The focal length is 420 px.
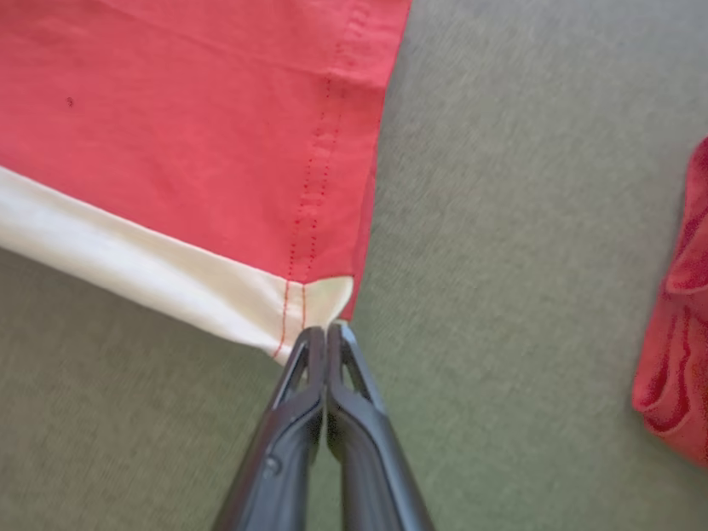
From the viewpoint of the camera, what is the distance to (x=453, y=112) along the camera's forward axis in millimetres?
193

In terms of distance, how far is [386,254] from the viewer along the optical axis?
0.169m

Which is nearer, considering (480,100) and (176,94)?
(176,94)

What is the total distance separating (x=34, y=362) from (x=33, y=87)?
100 millimetres

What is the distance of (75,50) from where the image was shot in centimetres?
14.7

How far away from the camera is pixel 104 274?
0.128m

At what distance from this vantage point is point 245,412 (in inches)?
5.80

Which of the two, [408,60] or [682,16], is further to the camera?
[682,16]

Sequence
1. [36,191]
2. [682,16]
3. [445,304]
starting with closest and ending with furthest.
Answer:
[36,191], [445,304], [682,16]

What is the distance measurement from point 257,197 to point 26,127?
0.282 feet

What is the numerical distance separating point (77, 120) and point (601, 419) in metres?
0.229

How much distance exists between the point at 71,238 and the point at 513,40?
215 mm

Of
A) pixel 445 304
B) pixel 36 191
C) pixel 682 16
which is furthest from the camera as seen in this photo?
pixel 682 16

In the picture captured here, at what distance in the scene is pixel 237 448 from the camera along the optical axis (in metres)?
0.145

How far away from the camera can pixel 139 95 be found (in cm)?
14.8

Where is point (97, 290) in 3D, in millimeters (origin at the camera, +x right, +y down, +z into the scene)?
(-94, 9, 146)

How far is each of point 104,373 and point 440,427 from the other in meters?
0.124

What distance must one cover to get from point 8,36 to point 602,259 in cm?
25.5

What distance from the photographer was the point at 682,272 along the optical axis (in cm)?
18.5

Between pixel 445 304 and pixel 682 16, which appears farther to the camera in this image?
pixel 682 16

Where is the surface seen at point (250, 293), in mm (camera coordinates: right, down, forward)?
(-33, 9, 133)

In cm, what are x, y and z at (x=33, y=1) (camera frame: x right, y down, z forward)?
(-12.1, -10.0, 14.5)

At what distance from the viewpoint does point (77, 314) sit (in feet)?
0.472
